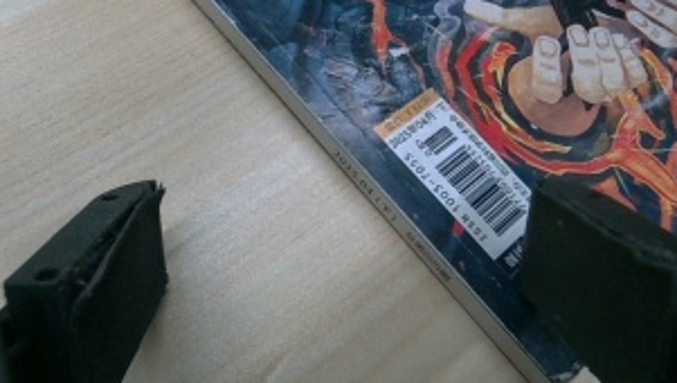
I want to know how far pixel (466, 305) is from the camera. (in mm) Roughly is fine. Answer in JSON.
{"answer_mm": 106}
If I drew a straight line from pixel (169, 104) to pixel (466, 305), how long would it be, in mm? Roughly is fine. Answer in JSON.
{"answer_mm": 82}
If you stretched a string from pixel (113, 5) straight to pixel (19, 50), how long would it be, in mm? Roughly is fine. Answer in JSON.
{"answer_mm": 26}
